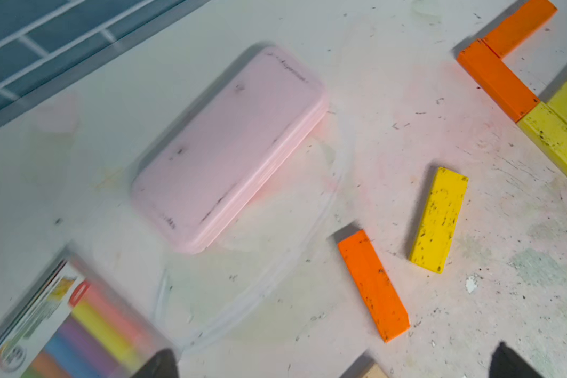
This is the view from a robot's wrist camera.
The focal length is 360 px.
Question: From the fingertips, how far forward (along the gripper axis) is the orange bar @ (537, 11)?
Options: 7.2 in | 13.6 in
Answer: 13.6 in

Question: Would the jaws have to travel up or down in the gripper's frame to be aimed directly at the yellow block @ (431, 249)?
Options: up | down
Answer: down

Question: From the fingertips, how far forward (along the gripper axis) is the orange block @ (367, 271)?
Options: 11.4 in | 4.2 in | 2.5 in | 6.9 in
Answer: 6.9 in

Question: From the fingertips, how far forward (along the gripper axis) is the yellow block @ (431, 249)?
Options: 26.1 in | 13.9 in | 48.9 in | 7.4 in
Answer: 7.4 in

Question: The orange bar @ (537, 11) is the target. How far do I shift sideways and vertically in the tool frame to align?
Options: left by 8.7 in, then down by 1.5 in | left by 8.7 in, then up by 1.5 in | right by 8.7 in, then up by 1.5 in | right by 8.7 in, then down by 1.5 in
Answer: right by 8.7 in, then up by 1.5 in

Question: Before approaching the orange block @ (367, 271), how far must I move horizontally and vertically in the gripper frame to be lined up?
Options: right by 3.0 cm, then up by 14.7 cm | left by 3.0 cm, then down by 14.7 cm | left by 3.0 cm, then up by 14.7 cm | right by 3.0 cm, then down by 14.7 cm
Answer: right by 3.0 cm, then down by 14.7 cm

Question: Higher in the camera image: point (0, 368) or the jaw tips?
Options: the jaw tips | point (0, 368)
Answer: the jaw tips

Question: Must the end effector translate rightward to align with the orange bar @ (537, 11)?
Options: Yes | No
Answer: Yes

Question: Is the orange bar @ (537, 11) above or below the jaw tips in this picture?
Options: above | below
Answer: above

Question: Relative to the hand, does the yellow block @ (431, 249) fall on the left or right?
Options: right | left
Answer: right

